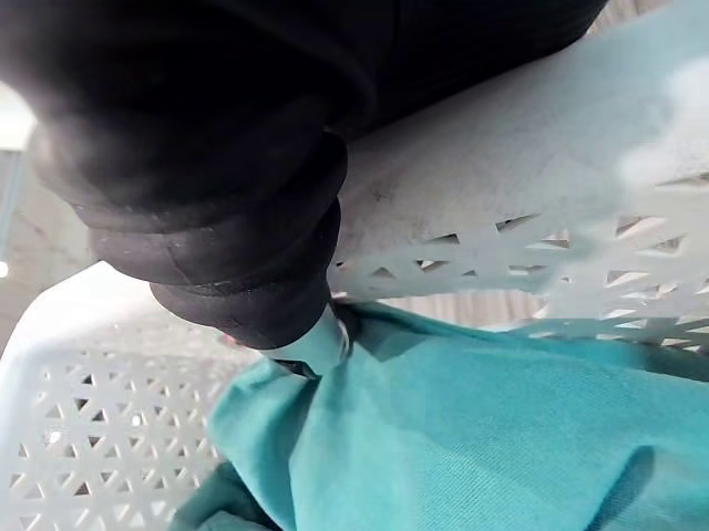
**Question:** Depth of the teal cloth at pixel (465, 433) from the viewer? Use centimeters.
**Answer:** roughly 8.9 centimeters

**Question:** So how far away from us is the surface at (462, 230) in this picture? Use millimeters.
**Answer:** roughly 65 millimeters

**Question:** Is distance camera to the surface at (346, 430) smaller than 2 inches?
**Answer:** no

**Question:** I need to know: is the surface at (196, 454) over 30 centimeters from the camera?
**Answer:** no

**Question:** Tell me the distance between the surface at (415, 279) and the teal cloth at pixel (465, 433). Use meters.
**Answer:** roughly 0.043 meters

